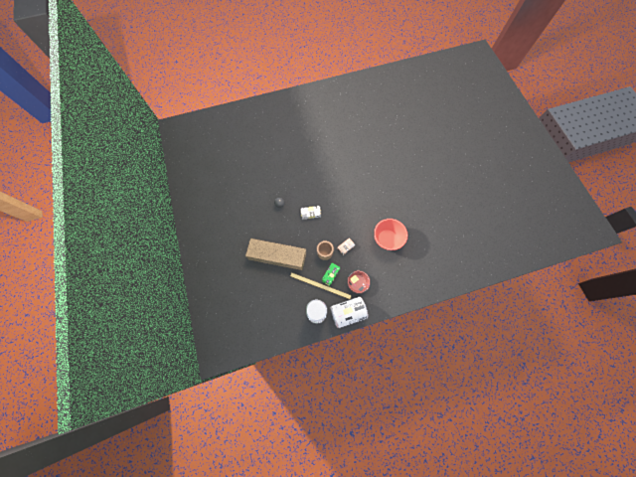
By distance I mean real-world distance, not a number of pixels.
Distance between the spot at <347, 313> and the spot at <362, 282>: 14.7 cm
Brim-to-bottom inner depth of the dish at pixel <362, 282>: 2.1 cm
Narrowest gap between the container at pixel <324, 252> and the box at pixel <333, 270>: 2.6 cm
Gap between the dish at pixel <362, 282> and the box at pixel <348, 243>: 7.7 cm
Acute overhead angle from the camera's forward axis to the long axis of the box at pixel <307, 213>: 83°
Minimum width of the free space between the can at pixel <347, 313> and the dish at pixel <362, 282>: 1.8 cm
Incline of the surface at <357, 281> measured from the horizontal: 1°
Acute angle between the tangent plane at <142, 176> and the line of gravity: 0°
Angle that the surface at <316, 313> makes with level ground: 1°
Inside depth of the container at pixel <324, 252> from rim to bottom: 4.4 cm
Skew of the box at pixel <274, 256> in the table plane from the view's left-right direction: 11°
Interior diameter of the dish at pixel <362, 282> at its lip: 7.4 cm
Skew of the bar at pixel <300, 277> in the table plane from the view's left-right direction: 21°
